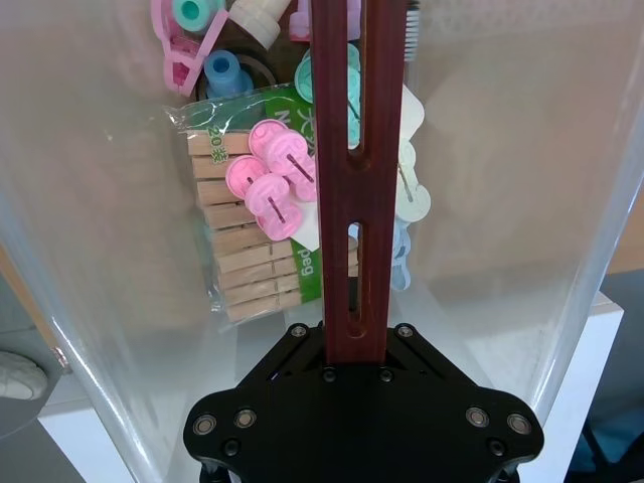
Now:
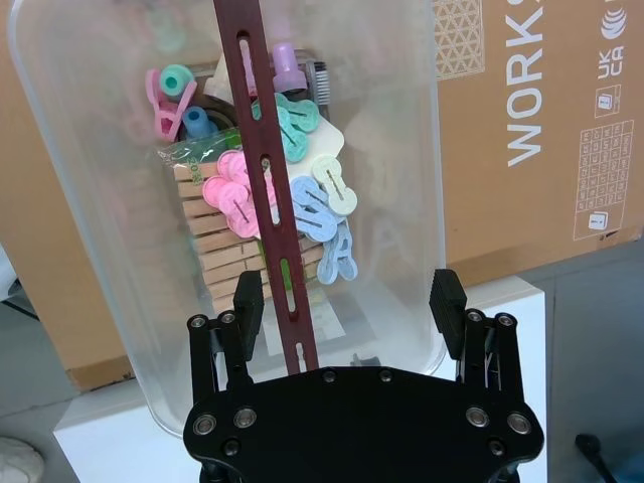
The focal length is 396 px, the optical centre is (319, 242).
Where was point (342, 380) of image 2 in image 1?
on the gripper
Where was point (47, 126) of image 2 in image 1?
out of view
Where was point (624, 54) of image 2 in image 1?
out of view
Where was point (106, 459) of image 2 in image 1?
[96, 449]
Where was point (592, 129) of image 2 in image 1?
out of view
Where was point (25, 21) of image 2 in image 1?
out of view
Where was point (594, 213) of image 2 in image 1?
out of view
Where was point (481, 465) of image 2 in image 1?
on the gripper
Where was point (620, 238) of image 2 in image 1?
out of view
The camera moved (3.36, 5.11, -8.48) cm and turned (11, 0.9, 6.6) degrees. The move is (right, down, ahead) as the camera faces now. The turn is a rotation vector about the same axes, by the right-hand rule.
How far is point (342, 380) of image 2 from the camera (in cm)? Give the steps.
In image 1: it moves with the camera, so can't triangulate
Estimated depth ~ 12.1 cm
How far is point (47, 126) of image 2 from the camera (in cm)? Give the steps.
In image 1: out of view, so can't triangulate
Estimated depth ~ 17.4 cm
